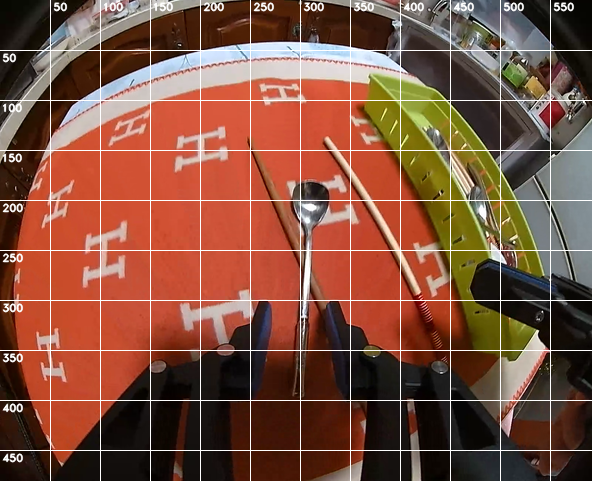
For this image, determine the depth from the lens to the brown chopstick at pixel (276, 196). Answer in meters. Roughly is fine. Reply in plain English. The brown chopstick at pixel (276, 196) appears at a camera distance of 0.16 m.
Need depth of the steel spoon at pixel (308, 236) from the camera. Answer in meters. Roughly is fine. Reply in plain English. The scene depth at the steel spoon at pixel (308, 236) is 0.15 m.
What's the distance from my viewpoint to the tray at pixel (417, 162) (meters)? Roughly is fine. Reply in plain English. Measured from the camera, the tray at pixel (417, 162) is 0.17 m away.
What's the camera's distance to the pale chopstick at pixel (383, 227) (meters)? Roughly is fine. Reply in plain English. The estimated depth of the pale chopstick at pixel (383, 227) from the camera is 0.16 m.
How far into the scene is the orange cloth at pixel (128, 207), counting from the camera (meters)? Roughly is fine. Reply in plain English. The orange cloth at pixel (128, 207) has a depth from the camera of 0.14 m.
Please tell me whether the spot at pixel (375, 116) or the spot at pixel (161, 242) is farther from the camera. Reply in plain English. Of the spot at pixel (375, 116) and the spot at pixel (161, 242), the more remote from the camera is the spot at pixel (375, 116).
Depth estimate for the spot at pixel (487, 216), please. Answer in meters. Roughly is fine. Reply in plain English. From the lens, the spot at pixel (487, 216) is about 0.18 m away.
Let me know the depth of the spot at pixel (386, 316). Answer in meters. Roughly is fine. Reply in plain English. The spot at pixel (386, 316) appears at a camera distance of 0.14 m.
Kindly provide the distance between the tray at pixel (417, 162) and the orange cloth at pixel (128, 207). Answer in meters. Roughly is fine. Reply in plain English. The actual distance between the tray at pixel (417, 162) and the orange cloth at pixel (128, 207) is close to 0.24 m.
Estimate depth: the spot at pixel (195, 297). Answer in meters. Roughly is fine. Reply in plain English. The spot at pixel (195, 297) is at a depth of 0.13 m.
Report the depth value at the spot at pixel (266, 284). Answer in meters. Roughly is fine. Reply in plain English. The scene depth at the spot at pixel (266, 284) is 0.14 m.
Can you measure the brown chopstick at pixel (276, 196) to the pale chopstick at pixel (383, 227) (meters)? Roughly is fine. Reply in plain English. A string stretched from the brown chopstick at pixel (276, 196) to the pale chopstick at pixel (383, 227) would measure 0.08 m.
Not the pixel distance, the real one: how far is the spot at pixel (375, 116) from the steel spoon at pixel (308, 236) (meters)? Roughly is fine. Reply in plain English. The distance from the spot at pixel (375, 116) to the steel spoon at pixel (308, 236) is 0.17 m.
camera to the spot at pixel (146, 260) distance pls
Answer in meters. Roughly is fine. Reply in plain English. The range from the camera to the spot at pixel (146, 260) is 0.13 m.
